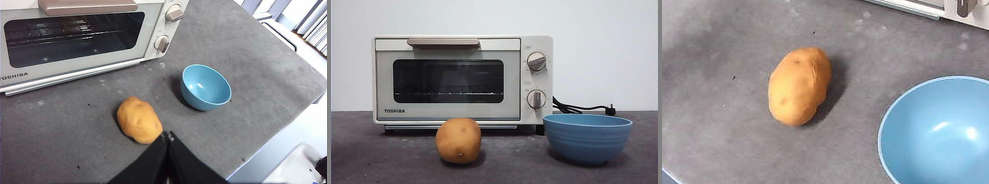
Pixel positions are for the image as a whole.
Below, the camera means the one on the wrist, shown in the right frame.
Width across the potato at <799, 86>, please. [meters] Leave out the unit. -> 0.065
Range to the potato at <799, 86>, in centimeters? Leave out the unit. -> 42.9
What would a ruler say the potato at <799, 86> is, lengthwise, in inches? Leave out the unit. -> 3.7
